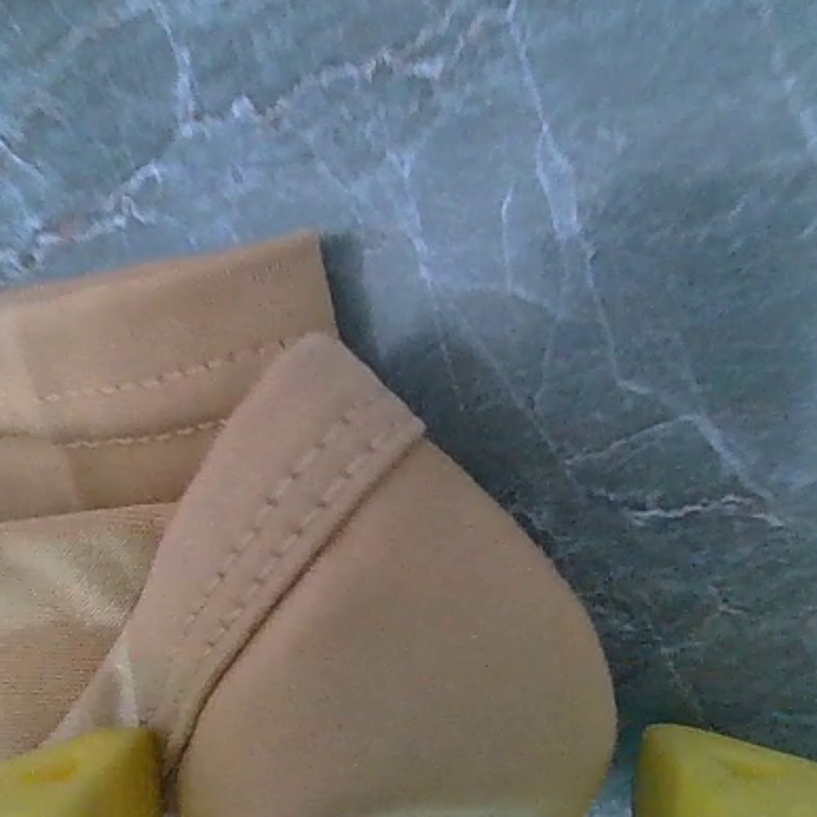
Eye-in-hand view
[request] How much do I need to move up or down, in my own frame, to center the gripper on the puffed-up hem at pixel <345, 651>?
[reply] up by 2.1 cm
[request] L/R offset to the puffed-up hem at pixel <345, 651> from the tips?
[reply] left by 0.5 cm
